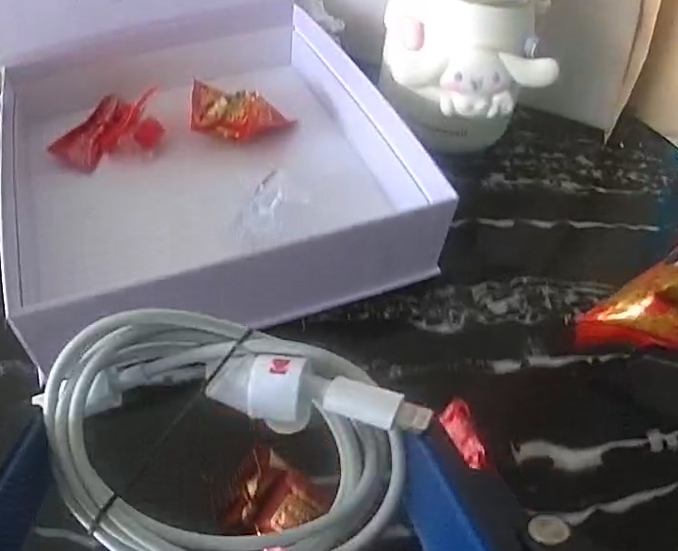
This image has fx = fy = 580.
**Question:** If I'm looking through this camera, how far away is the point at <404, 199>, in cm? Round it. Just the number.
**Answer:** 34

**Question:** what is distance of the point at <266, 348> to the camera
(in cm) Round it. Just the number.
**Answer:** 12

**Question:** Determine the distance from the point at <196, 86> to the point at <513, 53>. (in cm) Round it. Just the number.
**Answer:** 21

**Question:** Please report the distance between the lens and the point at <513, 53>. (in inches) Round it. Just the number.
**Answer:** 13

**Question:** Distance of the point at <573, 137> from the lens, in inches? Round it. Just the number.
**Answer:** 17

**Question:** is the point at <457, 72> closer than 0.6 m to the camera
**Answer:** Yes.

